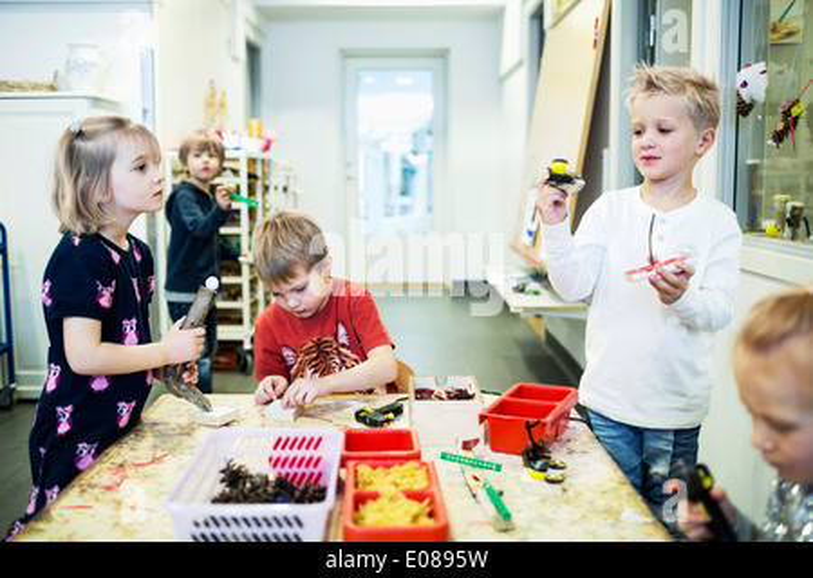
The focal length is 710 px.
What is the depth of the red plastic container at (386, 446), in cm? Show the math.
Edge pixels: (343, 447), (418, 441)
Physical size ≈ 11.4 cm
Size in the image = √((418 - 343)² + (447 - 441)²) = 75 px
Distance from the camera = focal length × physical size / size in the image = 710 × 11.4 / 75 = 107.9 cm
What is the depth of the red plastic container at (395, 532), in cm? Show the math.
Edge pixels: (342, 502), (445, 502)
Physical size ≈ 11.3 cm
Size in the image = 445 - 342 = 103 px
Distance from the camera = focal length × physical size / size in the image = 710 × 11.3 / 103 = 77.9 cm
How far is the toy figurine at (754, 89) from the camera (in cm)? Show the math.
Edge pixels: (748, 64), (748, 116)
Physical size ≈ 14.0 cm
Size in the image = 116 - 64 = 52 px
Distance from the camera = focal length × physical size / size in the image = 710 × 14.0 / 52 = 191.2 cm
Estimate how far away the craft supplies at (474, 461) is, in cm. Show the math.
Edge pixels: (439, 455), (502, 468)
Physical size ≈ 9.6 cm
Size in the image = √((502 - 439)² + (468 - 455)²) = 64 px
Distance from the camera = focal length × physical size / size in the image = 710 × 9.6 / 64 = 106.5 cm
